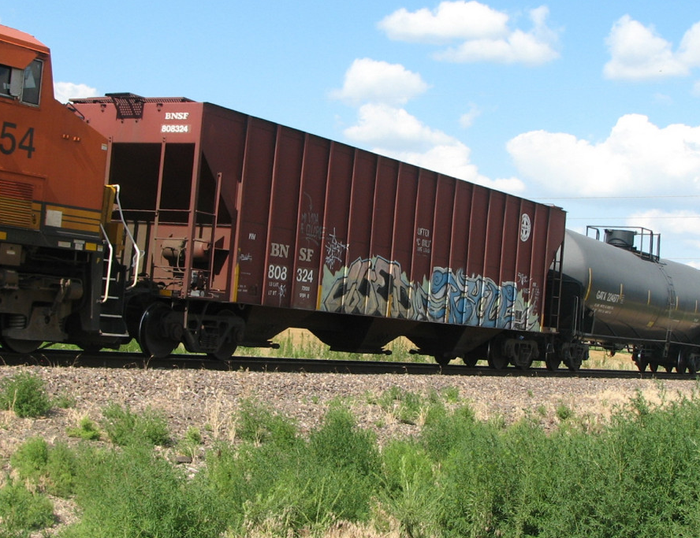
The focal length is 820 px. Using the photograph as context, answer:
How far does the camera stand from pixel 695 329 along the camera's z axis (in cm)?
2841

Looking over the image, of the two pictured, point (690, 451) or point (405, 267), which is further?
point (405, 267)

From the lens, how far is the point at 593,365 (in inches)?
1718

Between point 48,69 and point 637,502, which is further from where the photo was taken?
point 48,69

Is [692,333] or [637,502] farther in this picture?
[692,333]

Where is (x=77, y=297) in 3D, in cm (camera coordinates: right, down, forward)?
(-403, 42, 1212)

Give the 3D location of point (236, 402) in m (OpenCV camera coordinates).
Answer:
(-1.51, 1.77, 10.89)

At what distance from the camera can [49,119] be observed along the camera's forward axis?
11.8 metres

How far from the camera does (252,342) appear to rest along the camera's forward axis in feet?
51.4

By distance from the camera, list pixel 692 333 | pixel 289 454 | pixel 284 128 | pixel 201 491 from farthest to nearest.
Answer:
pixel 692 333, pixel 284 128, pixel 289 454, pixel 201 491

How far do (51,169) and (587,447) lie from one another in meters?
8.30

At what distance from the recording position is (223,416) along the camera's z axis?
1017 centimetres

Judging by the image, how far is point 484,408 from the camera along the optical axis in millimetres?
13207

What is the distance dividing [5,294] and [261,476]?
5.64 m

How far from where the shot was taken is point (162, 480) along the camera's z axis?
6.66m

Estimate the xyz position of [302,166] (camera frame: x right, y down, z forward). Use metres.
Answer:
(-0.91, -1.96, 15.71)

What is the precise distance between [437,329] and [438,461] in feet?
34.7

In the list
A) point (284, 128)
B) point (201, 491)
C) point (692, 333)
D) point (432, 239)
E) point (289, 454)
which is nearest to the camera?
point (201, 491)

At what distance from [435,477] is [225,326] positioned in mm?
6846

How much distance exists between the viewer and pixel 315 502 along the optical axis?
7467 mm

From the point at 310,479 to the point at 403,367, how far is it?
11.1m

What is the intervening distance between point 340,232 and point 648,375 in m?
14.2

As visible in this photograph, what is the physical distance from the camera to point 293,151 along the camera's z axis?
15568 millimetres
